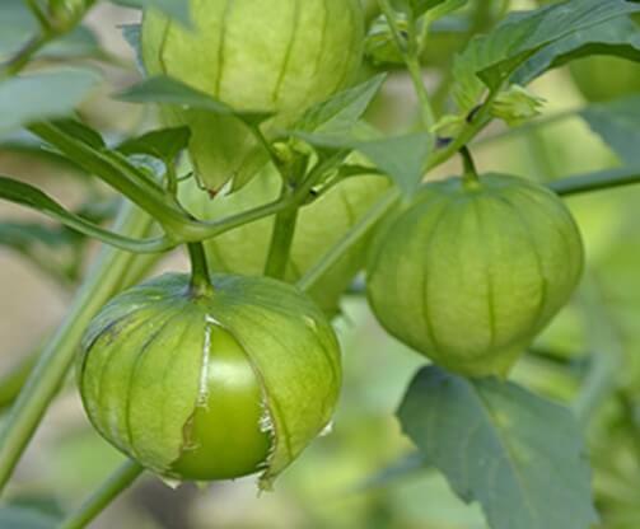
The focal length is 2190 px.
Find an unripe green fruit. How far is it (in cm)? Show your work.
Location: (210, 375)
Opposite edges: (78, 375), (340, 378)
Span in pixels = √((340 − 78)² + (378 − 375)²) = 262 px
Actual span ≈ 5.0 cm
Distance from the camera = focal length × actual span ÷ span in pixels = 2190 × 5.0 ÷ 262 = 41.8 cm
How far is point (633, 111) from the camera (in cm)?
60.4
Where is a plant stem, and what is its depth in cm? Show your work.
Location: (115, 174)
Opposite edges: (37, 123), (190, 223)
Span in pixels = √((190 − 37)² + (223 − 123)²) = 183 px
Actual span ≈ 3.4 cm
Distance from the camera = focal length × actual span ÷ span in pixels = 2190 × 3.4 ÷ 183 = 40.7 cm
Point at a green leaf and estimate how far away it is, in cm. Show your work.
Location: (185, 98)
Opposite edges: (120, 93), (269, 117)
Span in pixels = √((269 − 120)² + (117 − 93)²) = 151 px
Actual span ≈ 2.6 cm
Distance from the camera = focal length × actual span ÷ span in pixels = 2190 × 2.6 ÷ 151 = 37.7 cm
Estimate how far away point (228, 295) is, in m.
0.43
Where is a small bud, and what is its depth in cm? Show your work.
Location: (517, 106)
Opposite edges: (491, 108), (543, 102)
Span in pixels = √((543 − 491)² + (108 − 102)²) = 52 px
Actual span ≈ 1.1 cm
Distance from the camera = focal length × actual span ÷ span in pixels = 2190 × 1.1 ÷ 52 = 46.3 cm
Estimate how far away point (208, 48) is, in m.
0.42
